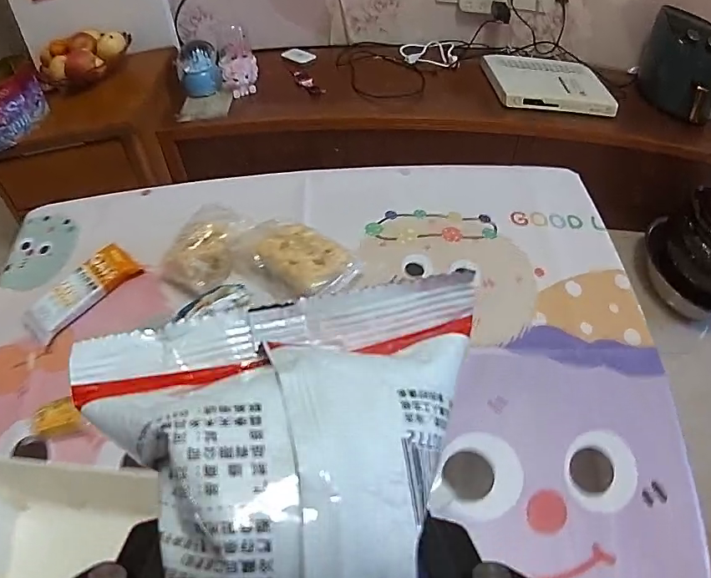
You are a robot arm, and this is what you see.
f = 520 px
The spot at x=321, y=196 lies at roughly 524 mm from the camera.
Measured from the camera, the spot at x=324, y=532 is 75 mm away.
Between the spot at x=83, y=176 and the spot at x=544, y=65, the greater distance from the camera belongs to the spot at x=544, y=65.
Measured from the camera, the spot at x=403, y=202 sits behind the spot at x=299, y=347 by 415 mm.
